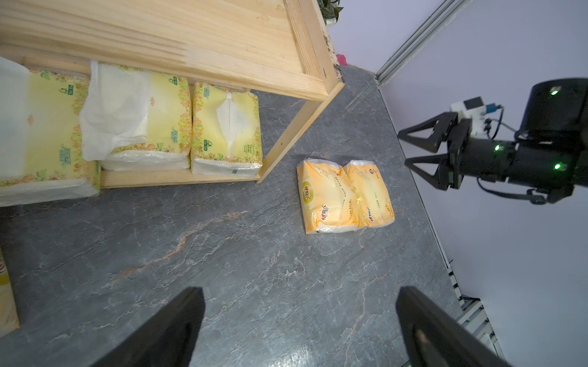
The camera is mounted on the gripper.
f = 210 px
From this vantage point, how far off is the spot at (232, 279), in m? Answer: Around 0.294 meters.
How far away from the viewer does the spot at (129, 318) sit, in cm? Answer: Around 23.2 centimeters.
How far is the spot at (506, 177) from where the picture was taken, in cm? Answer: Around 27.2 centimeters.
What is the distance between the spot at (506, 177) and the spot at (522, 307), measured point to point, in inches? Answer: Around 17.9 inches.
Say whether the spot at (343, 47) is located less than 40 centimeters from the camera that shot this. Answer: No.
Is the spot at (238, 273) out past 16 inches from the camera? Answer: No.
